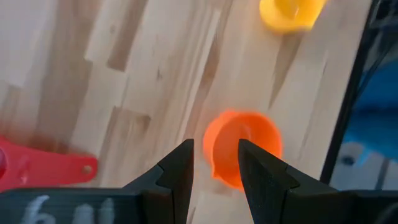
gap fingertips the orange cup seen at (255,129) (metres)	0.159
